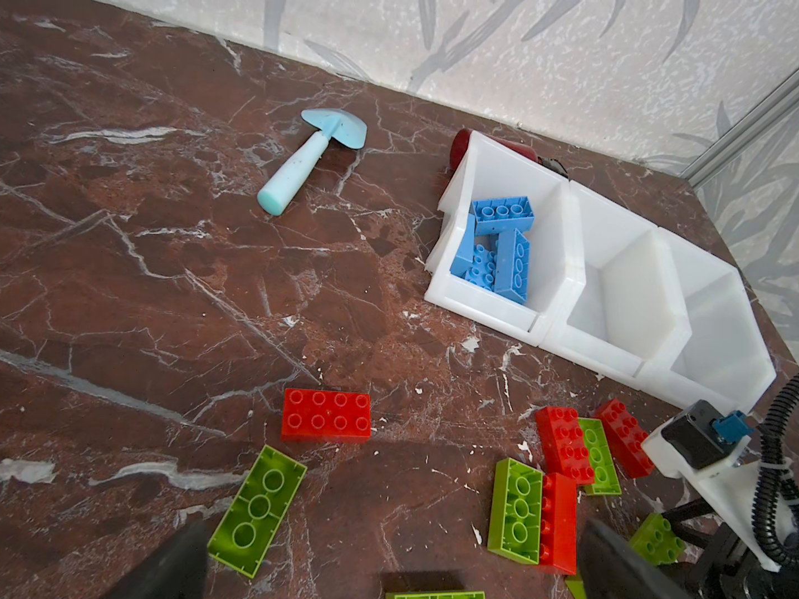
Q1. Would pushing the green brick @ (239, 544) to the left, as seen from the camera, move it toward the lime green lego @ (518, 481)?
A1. No.

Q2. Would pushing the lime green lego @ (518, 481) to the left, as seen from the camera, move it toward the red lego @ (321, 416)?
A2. Yes.

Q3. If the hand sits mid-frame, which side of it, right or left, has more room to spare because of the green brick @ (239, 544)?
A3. Right.

